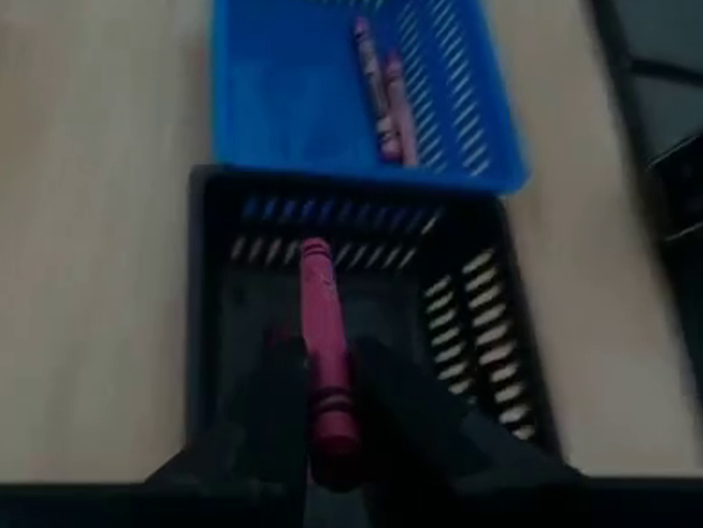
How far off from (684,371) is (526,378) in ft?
0.440

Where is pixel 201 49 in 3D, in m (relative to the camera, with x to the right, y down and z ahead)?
(-0.071, -0.102, 0.271)

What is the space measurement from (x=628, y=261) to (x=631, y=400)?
2.77 inches

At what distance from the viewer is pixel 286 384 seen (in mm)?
83

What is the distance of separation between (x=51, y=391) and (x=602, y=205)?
0.888 feet

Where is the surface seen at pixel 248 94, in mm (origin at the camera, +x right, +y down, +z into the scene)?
(-48, -78, 266)

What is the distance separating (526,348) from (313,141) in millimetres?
132

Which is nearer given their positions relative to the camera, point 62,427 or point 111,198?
point 62,427

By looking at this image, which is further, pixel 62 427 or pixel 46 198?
pixel 46 198

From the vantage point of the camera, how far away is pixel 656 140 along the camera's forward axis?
1.111 feet

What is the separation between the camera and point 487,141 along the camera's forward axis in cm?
23.6

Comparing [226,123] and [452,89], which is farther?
[452,89]

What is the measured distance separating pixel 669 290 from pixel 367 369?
0.855 feet

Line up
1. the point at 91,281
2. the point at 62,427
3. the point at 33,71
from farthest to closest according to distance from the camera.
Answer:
1. the point at 33,71
2. the point at 91,281
3. the point at 62,427

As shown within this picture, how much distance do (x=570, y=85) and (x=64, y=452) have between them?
31.6cm

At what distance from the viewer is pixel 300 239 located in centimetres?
21.9

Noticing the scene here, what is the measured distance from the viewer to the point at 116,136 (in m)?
0.237

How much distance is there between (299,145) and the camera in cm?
26.4

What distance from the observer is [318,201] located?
0.666 feet

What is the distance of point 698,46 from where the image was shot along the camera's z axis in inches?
77.07

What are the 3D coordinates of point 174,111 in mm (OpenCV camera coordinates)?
(-79, -68, 252)

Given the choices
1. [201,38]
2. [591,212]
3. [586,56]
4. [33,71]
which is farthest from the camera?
[586,56]

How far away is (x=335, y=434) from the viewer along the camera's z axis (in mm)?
81
